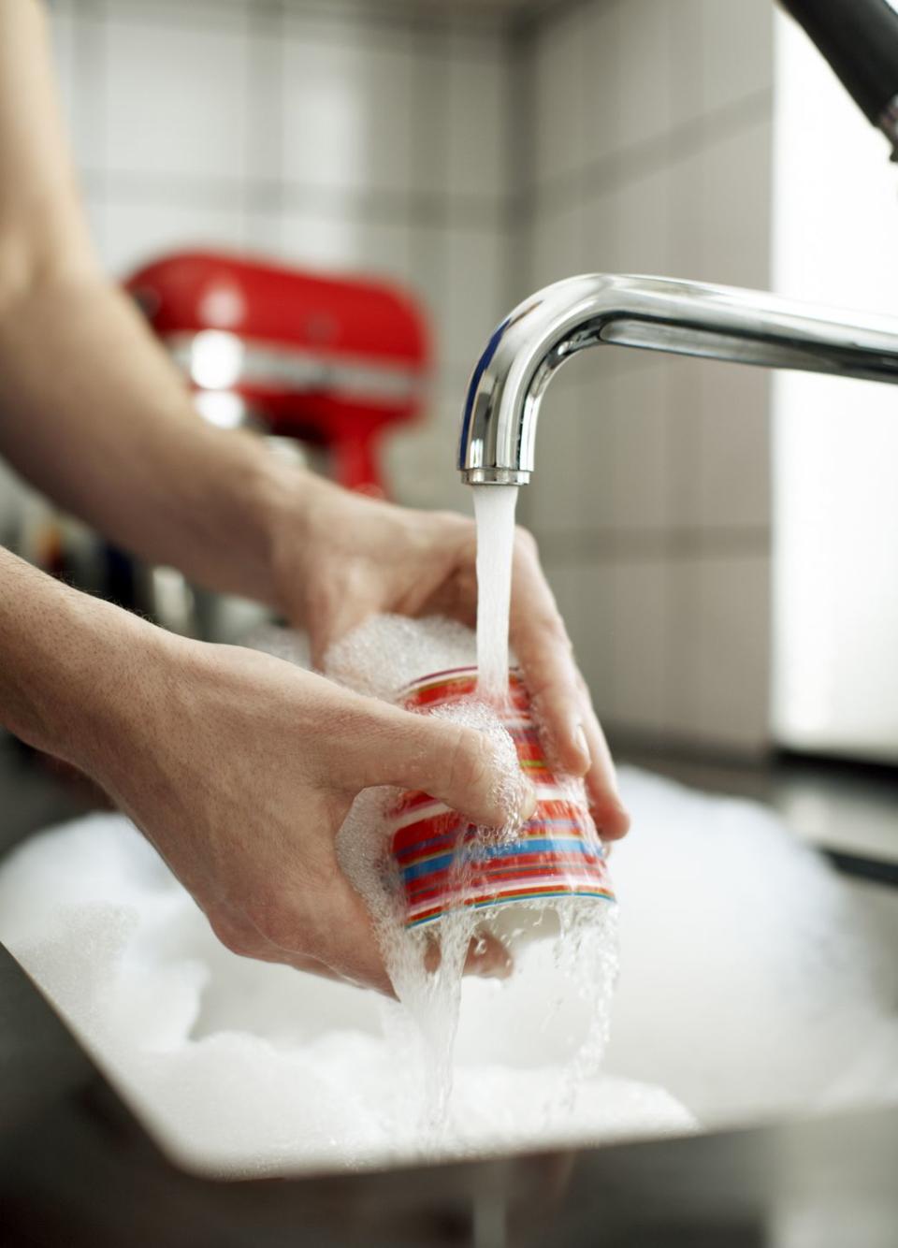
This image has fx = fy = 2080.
Answer this for the image: the red stand mixer closer to the camera than the striped cup? True or false? -> false
Depth to point (124, 660), please. -> 0.735 meters
How far from the camera would you say point (28, 106) is? -> 1.215 meters
what depth is point (183, 519) at -> 1.094 meters
What's the spatial distance between point (124, 660) and the red stand mixer @ (291, 351)? -> 1.410 meters
what depth is point (645, 169) at -> 2.345 meters
